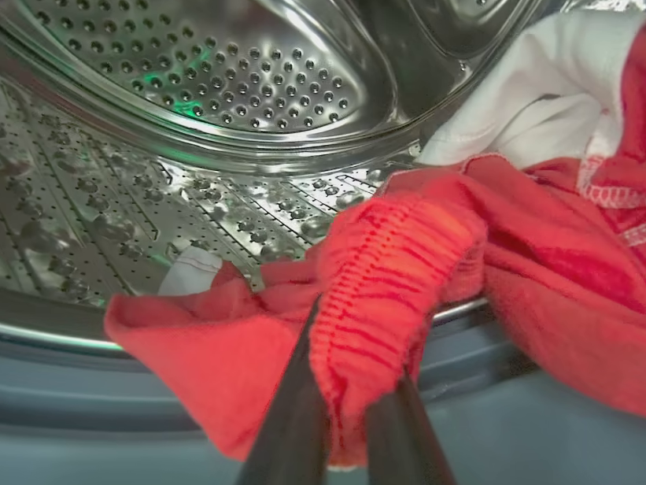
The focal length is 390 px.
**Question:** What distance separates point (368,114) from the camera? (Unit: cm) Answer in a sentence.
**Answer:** The camera is 38.8 cm from point (368,114).

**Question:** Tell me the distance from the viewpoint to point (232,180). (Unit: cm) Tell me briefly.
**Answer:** Roughly 39.7 cm from the viewpoint.

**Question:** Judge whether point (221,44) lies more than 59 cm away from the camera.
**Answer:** No.

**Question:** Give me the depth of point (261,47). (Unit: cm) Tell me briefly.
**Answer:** Approximately 35.5 cm.

